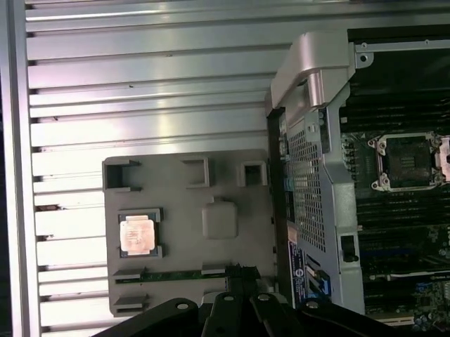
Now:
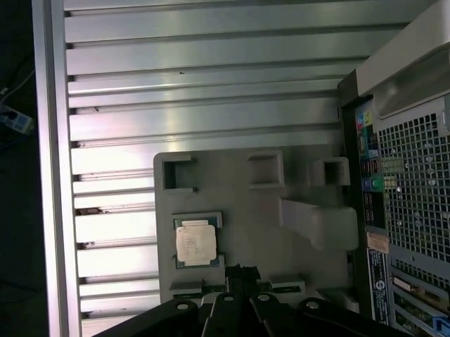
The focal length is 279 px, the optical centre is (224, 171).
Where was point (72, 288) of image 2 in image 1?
[32, 278]
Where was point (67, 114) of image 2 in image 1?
[29, 123]
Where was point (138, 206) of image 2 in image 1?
[91, 203]
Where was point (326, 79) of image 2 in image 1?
[257, 92]
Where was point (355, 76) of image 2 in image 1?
[270, 90]
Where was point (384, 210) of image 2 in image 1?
[294, 207]
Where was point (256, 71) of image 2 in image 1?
[195, 85]
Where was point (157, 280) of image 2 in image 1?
[105, 268]
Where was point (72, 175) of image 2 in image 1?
[33, 177]
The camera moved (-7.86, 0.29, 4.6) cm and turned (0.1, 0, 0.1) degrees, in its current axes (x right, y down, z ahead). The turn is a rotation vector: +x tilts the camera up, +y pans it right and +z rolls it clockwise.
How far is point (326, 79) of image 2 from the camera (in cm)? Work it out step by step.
Same point in image 1: (257, 92)
Lens distortion: small
Without the rotation = (257, 92) rotated by (-0.1, 0, -0.1) degrees = (257, 92)
Shift in x = 257 − 326 = -69 px
Pixels from centre = 257 − 224 = 33 px
Depth = (focal length × move right − pixels from centre × move ahead) ÷ shift = (279 × (-7.86) − 33 × 4.6) ÷ (-69) = (-2192.94 − 151.8) ÷ (-69) = -2344.74 ÷ (-69) = 34.0 cm
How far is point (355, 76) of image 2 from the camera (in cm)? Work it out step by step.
Same point in image 1: (270, 90)
Lens distortion: small
Without the rotation = (270, 90) rotated by (-0.1, 0, -0.1) degrees = (270, 90)
Shift in x = 270 − 355 = -85 px
Pixels from centre = 270 − 224 = 46 px
Depth = (focal length × move right − pixels from centre × move ahead) ÷ shift = (279 × (-7.86) − 46 × 4.6) ÷ (-85) = (-2192.94 − 211.6) ÷ (-85) = -2404.54 ÷ (-85) = 28.3 cm
